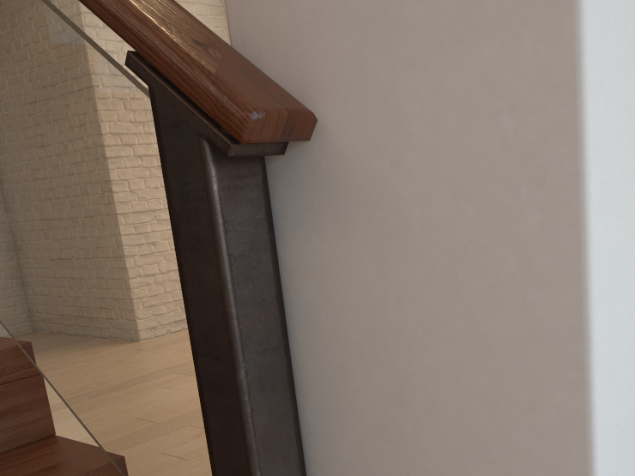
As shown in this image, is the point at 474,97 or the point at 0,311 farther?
the point at 0,311

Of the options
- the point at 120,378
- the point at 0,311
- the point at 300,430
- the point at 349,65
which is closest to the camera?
the point at 349,65

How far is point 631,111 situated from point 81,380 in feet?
3.02

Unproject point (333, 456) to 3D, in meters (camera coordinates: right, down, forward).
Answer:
(0.02, 0.28, 0.94)

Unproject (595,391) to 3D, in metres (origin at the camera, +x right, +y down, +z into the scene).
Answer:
(0.27, 0.15, 0.69)

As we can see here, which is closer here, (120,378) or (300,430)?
(300,430)

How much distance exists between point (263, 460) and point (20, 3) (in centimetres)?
74

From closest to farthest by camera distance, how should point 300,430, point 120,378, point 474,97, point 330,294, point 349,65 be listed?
point 474,97
point 349,65
point 330,294
point 300,430
point 120,378

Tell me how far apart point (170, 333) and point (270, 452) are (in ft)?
0.76

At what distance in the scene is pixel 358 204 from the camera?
2.82 ft

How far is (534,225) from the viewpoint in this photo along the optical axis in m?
0.71

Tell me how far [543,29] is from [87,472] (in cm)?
98

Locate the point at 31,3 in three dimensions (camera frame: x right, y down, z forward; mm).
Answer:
(-396, -319, 1143)

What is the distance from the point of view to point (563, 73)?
68 cm

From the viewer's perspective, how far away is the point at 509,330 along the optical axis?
744 millimetres

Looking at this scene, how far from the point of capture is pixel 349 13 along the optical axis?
2.74 feet

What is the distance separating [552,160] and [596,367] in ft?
0.65

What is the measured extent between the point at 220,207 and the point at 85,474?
61cm

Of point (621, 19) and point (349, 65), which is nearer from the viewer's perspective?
point (621, 19)

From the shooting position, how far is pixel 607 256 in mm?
707

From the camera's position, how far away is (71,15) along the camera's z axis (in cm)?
525

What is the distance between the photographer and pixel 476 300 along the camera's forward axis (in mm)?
766

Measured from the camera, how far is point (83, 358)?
122cm
